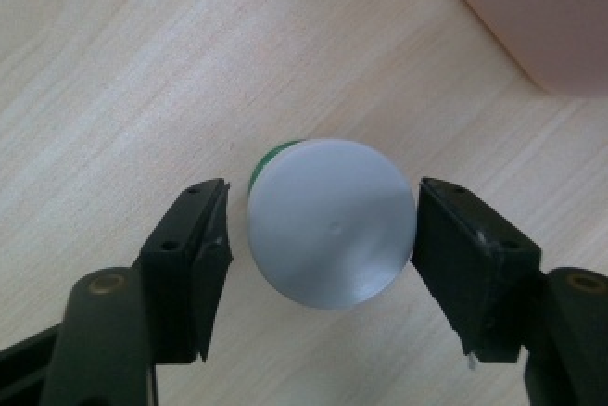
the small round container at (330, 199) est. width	39 mm
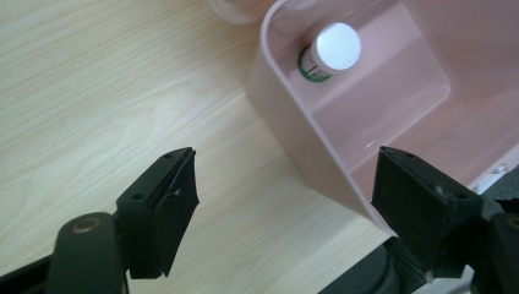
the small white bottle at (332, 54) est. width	36 mm
